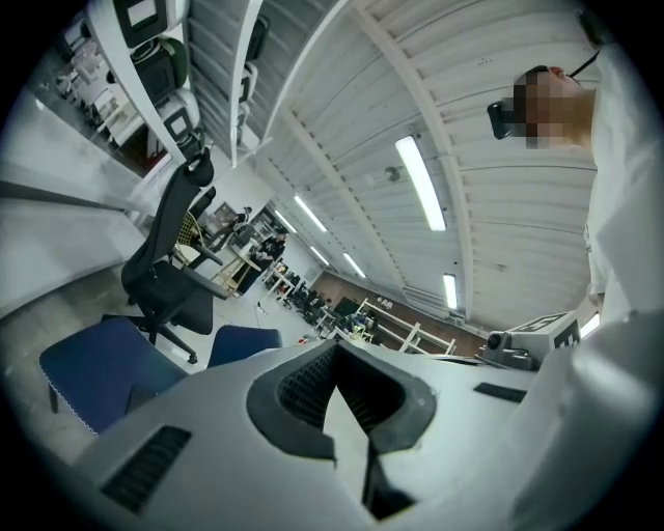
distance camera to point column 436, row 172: 154 centimeters
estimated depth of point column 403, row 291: 434 centimeters
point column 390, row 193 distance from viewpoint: 231 centimeters
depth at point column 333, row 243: 499 centimeters
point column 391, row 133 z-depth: 150 centimeters
